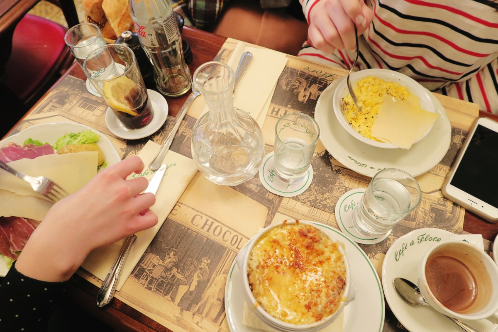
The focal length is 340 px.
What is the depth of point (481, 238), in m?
0.397
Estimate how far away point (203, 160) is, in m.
0.449
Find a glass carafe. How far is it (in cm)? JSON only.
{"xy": [224, 130], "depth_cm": 44.7}
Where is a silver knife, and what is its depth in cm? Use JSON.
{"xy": [124, 250], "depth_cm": 40.4}
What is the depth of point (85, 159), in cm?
43.1
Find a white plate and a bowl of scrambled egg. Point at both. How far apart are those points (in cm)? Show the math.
White plate: pixel (376, 155), depth ~ 46.8 cm
Bowl of scrambled egg: pixel (385, 109), depth ~ 48.1 cm
Gap in the image plane ~ 6.8 cm
Depth gap = 48.1 - 46.8 = 1.3 cm
Straight-line distance = sqrt(gap in the image plane**2 + depth gap**2) = sqrt(6.8**2 + 1.3**2) = 6.9 cm
